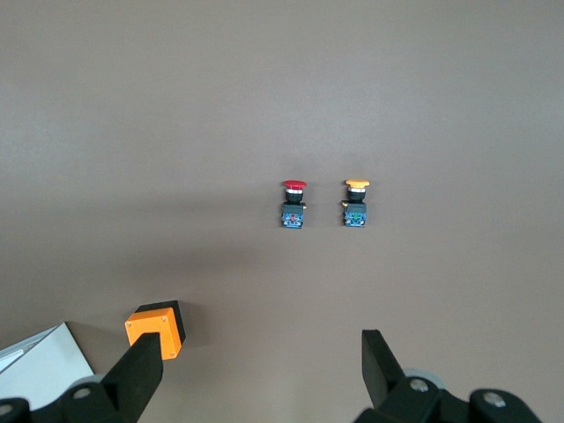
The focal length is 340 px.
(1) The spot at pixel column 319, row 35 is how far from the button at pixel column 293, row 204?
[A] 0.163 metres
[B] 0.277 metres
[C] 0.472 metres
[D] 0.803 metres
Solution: B
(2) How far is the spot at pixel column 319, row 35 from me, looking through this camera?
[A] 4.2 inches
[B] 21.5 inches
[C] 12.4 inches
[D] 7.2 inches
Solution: B
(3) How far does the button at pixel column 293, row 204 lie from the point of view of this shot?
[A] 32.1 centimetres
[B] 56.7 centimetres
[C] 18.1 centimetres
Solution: B
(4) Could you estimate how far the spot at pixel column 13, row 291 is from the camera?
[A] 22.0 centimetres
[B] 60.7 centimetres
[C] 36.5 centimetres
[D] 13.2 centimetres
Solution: B
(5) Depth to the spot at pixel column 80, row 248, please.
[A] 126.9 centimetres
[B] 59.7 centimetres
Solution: B
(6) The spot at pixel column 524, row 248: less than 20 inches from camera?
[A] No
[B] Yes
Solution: A
